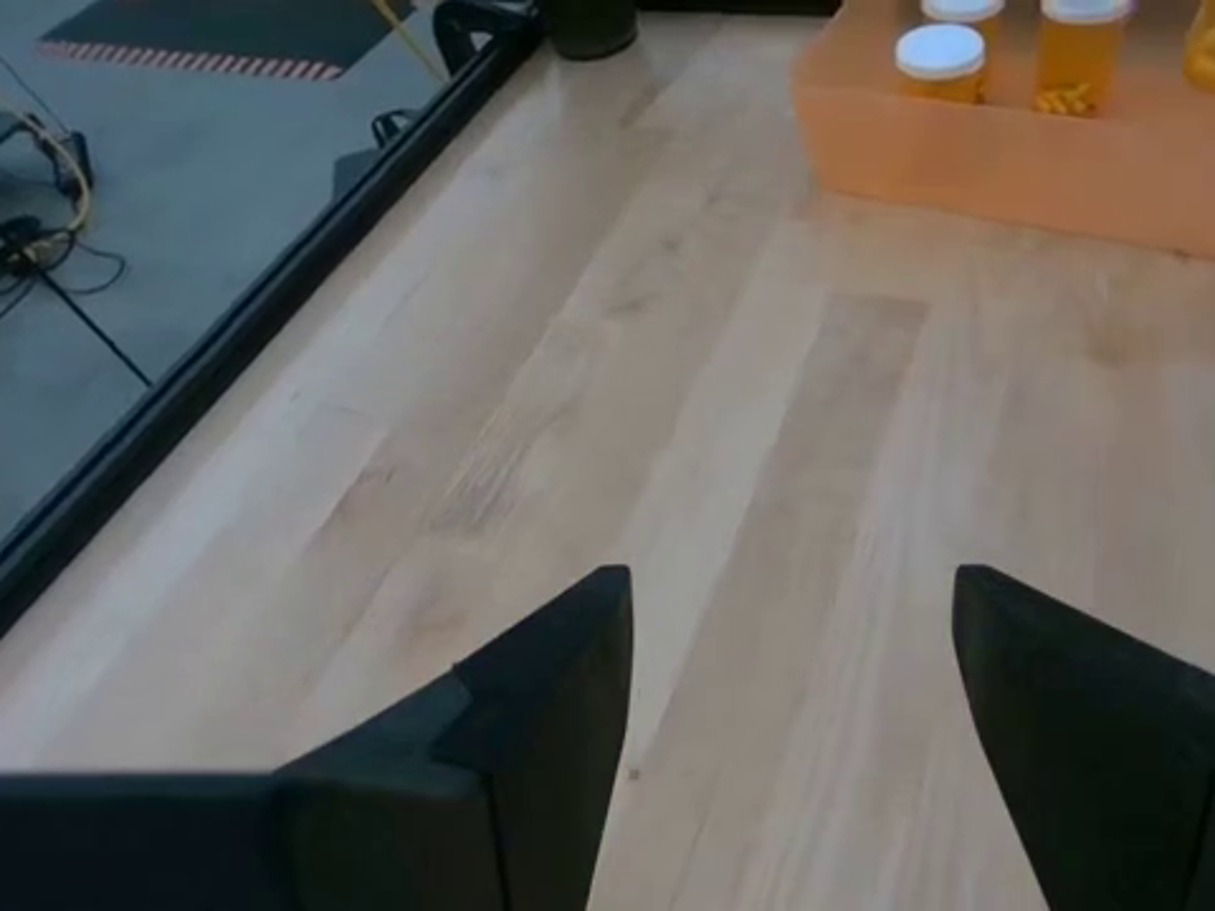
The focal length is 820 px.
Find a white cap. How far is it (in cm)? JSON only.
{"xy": [937, 49], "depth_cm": 42.1}
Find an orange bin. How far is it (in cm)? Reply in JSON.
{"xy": [1185, 173], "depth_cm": 36.7}
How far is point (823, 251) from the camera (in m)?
0.440
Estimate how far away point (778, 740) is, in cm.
28.9
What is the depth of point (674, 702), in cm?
30.2
